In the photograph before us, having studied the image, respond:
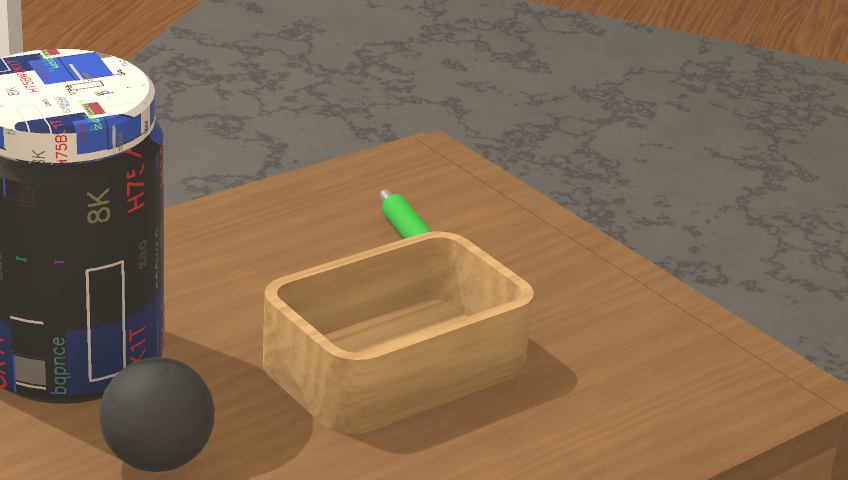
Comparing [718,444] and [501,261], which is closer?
[718,444]

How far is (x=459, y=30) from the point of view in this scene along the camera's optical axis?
5.667ft

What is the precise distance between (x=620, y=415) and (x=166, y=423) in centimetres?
17.7

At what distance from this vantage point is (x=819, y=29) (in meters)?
3.373

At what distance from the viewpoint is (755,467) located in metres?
0.672

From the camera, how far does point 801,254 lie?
139.8 centimetres

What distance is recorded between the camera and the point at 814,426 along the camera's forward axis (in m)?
0.688

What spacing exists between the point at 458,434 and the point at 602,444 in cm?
5.3

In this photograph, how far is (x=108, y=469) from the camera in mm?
636

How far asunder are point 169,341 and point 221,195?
120mm

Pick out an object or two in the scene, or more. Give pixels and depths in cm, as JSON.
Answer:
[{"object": "jar", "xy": [78, 223], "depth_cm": 62.4}, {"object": "tray", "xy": [388, 313], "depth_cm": 73.0}]

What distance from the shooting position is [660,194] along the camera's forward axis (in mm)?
1468

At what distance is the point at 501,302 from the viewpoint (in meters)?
0.711

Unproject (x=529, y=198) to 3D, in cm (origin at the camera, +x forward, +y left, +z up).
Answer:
(82.8, -4.8, 1.9)

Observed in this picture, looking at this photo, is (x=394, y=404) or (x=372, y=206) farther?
(x=372, y=206)

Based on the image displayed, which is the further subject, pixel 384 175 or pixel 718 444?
pixel 384 175

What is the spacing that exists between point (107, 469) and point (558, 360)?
0.185m

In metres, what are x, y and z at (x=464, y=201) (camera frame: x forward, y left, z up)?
(0.822, -0.018, 0.017)
